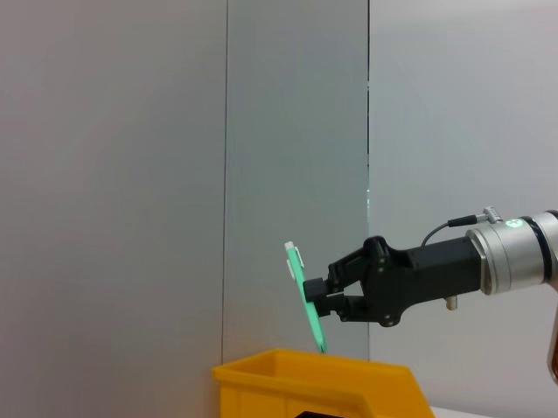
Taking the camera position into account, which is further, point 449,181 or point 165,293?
point 449,181

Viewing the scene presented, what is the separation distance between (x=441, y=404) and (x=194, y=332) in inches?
20.28

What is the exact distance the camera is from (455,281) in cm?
45.5

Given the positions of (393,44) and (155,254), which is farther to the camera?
(393,44)

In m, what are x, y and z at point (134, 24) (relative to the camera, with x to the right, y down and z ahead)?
(-0.145, -0.185, 0.537)

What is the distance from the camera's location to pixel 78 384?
18.76 inches

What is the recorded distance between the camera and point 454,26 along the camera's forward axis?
93.8 centimetres

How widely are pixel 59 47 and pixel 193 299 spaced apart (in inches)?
11.57

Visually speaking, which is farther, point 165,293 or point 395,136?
point 395,136

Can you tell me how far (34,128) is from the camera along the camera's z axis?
0.445 meters

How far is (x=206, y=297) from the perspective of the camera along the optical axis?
0.620 meters

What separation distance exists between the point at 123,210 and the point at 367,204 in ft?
1.853

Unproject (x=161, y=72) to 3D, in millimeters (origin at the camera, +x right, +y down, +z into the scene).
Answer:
(-125, -145, 567)

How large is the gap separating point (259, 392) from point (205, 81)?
35.8 centimetres

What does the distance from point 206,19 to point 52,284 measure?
353mm

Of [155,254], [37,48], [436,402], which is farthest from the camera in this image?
[436,402]

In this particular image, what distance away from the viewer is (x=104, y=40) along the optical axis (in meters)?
0.506

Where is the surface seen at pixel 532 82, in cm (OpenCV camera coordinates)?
(40.7, -20.4, 87.0)

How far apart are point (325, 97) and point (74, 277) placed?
0.533 m

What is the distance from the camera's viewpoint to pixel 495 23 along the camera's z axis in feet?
2.963

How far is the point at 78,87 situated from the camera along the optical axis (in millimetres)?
481

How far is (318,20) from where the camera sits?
0.858 metres

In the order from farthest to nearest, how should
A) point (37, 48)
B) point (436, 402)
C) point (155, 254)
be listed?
point (436, 402), point (155, 254), point (37, 48)
